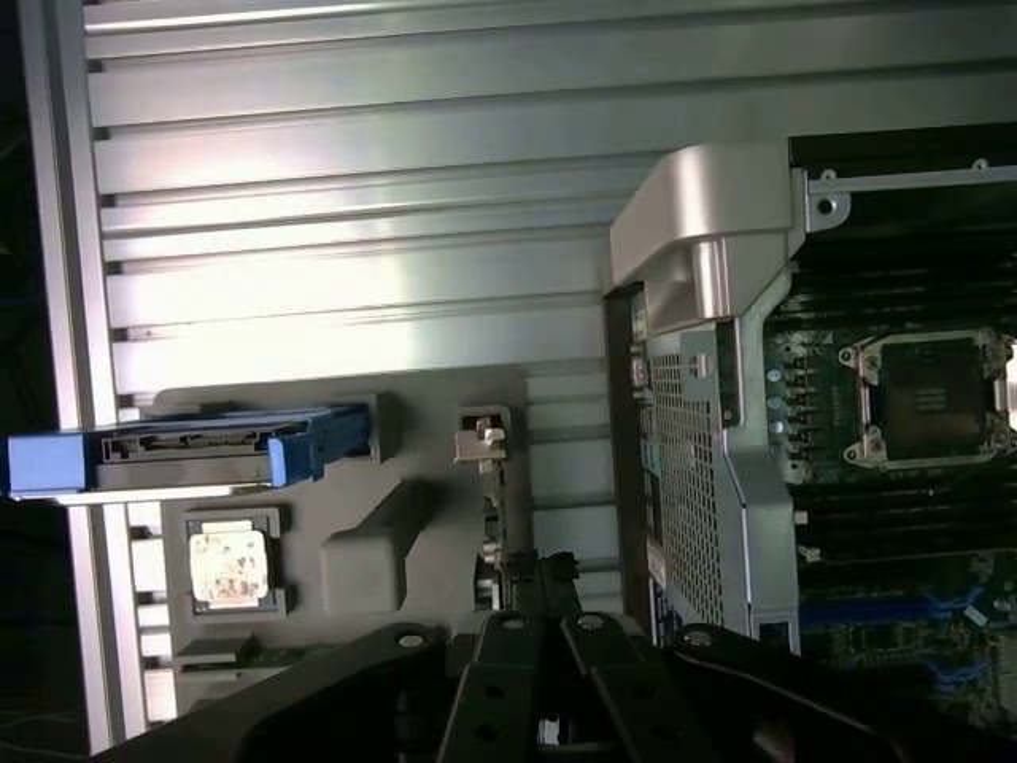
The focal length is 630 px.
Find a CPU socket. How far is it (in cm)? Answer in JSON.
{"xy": [930, 388], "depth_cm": 34.8}
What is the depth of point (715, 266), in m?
0.207
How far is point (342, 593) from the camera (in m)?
0.226
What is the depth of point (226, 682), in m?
0.367
